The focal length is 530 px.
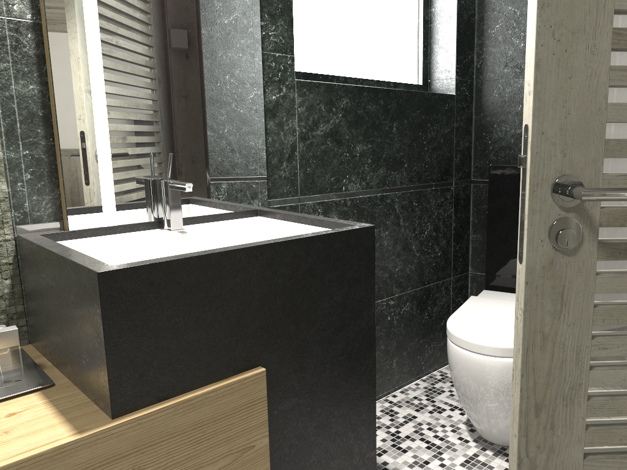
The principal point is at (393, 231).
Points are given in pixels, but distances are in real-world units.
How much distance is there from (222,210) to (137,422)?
35.1 inches

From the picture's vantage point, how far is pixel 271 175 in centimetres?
208

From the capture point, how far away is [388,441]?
2.35 meters

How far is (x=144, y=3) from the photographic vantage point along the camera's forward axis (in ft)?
5.32

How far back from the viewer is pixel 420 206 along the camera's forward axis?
9.11 feet

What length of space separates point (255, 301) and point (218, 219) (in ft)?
2.06

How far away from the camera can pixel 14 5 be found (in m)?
1.43

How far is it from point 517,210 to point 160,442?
203cm

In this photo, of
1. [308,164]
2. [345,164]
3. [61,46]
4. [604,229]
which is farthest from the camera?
[345,164]

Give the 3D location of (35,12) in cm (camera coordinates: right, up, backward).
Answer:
(-98, 60, -146)

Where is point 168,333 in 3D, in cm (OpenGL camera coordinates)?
(-51, -23, -120)

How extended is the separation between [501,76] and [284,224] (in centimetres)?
164

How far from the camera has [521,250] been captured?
1.04 m

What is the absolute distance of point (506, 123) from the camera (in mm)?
2953

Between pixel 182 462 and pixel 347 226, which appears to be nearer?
pixel 182 462

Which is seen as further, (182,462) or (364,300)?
(364,300)

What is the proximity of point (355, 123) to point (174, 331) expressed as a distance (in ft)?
4.57

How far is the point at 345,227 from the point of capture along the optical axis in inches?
63.0

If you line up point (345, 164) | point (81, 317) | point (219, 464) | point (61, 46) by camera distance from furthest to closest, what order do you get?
1. point (345, 164)
2. point (61, 46)
3. point (219, 464)
4. point (81, 317)

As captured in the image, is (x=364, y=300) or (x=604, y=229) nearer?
(x=604, y=229)

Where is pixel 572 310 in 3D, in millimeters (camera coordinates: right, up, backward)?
(351, -156, -1048)

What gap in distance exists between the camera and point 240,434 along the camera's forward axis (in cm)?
135

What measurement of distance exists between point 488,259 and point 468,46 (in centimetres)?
117
